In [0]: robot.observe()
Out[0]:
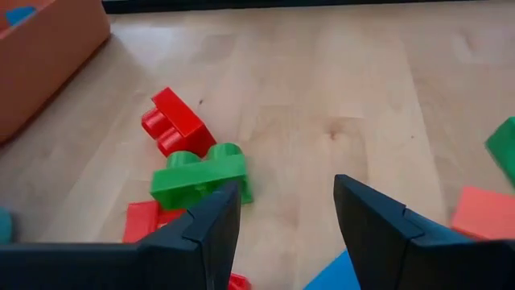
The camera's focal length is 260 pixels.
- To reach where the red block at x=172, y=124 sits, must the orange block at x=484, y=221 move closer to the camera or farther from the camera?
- Farther
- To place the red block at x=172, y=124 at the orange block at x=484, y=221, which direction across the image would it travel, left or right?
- Right
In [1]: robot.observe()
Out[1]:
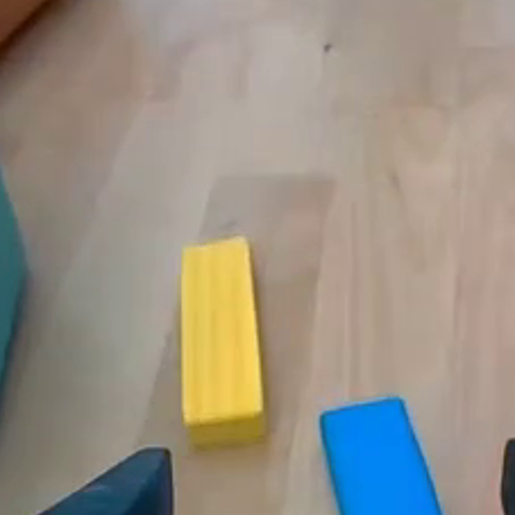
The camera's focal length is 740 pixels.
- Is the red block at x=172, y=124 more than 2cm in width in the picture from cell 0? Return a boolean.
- True
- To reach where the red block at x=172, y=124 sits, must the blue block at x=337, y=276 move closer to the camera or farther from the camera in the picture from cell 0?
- Farther
